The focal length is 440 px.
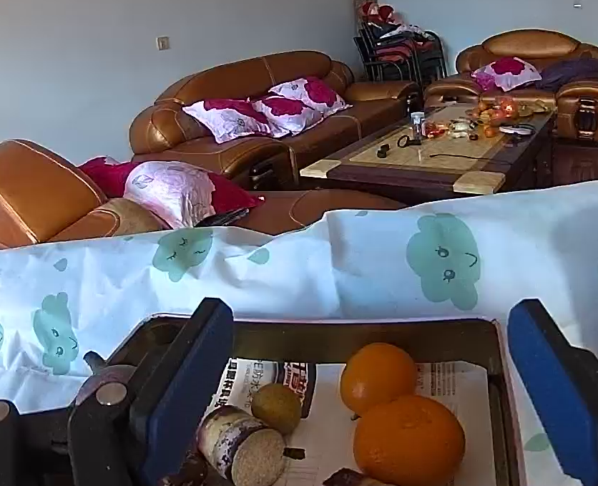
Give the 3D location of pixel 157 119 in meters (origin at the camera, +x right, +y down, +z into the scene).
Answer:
(-0.864, -0.709, 2.467)

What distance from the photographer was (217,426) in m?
0.187

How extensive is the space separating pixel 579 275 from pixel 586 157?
299.8cm

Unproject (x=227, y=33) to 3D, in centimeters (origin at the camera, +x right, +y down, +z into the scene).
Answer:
(-58.1, -154.8, 302.0)

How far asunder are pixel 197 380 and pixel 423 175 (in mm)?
1447

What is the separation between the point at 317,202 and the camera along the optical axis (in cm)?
152.8

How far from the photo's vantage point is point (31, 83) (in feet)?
6.625

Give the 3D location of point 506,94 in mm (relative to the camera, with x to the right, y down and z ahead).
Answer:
(1486, -1063, 2792)

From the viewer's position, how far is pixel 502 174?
52.58 inches

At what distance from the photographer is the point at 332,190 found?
1616 millimetres

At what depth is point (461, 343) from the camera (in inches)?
8.32

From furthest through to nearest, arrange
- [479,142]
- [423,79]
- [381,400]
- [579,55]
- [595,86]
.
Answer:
1. [423,79]
2. [579,55]
3. [595,86]
4. [479,142]
5. [381,400]

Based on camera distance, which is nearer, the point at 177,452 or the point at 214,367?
the point at 177,452

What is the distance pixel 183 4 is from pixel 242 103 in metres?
0.956

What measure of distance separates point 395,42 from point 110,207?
3386 millimetres

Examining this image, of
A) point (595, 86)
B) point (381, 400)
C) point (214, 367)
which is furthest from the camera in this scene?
point (595, 86)

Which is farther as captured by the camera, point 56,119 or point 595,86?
point 595,86

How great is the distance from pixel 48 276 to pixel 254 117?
2.280m

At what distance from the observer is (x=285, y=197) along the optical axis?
1.636 meters

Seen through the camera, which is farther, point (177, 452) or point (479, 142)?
point (479, 142)

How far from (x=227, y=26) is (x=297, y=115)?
3.428ft

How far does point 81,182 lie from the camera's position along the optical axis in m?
1.187

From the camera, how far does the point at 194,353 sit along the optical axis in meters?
0.095
